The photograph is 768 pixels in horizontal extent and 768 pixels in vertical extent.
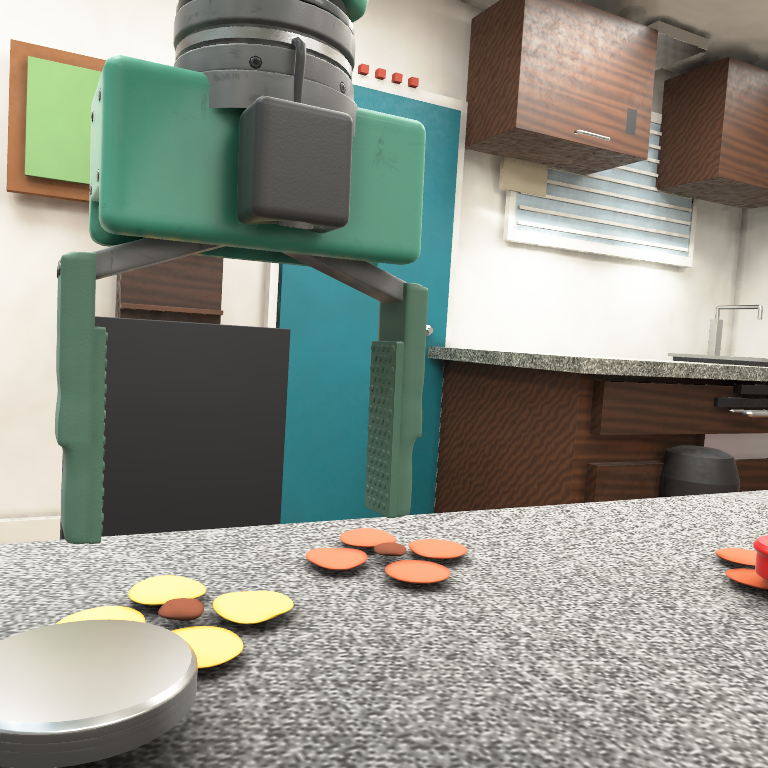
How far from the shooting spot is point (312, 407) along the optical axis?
3.29 meters

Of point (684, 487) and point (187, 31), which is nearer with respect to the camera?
point (187, 31)

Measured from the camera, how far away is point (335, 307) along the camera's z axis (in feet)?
10.82

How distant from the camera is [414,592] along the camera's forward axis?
554 mm

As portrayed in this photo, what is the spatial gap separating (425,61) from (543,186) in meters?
0.92

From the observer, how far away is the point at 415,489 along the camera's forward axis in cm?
358.7

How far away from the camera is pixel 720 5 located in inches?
136.15

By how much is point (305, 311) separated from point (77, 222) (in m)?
1.02

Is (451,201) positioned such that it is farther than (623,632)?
Yes

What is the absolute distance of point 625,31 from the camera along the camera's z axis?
3449mm

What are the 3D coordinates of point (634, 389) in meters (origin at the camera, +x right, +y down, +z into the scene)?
(0.999, 0.022, 2.771)

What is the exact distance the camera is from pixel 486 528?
0.76 meters

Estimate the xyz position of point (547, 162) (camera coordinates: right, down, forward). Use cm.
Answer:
(88.6, -120.0, 376.2)

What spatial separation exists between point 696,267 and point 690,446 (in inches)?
80.77

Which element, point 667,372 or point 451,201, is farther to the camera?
point 451,201

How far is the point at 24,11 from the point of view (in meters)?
2.71

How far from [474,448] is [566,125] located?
1612 mm

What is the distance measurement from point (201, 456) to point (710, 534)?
0.94 meters

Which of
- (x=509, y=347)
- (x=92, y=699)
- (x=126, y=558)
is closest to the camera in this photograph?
(x=92, y=699)

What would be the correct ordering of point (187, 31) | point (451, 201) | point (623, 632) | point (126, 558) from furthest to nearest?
1. point (451, 201)
2. point (126, 558)
3. point (623, 632)
4. point (187, 31)

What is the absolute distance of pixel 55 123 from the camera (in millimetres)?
2669

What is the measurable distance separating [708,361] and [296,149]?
4092 mm

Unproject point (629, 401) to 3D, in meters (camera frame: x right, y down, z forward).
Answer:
(0.977, 0.070, 2.764)
